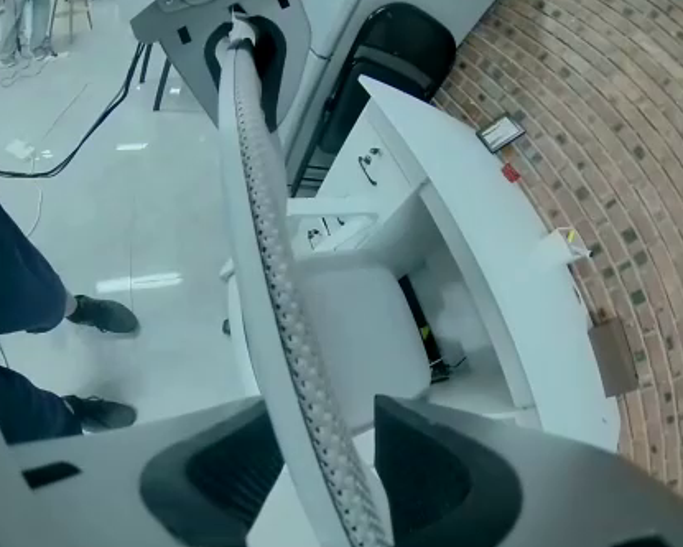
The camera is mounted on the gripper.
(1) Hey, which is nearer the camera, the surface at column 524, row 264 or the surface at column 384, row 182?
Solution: surface at column 524, row 264
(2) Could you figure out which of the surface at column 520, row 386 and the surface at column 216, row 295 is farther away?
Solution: surface at column 216, row 295
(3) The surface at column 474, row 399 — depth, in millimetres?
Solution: 546
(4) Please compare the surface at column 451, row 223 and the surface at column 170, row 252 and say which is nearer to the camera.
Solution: surface at column 451, row 223
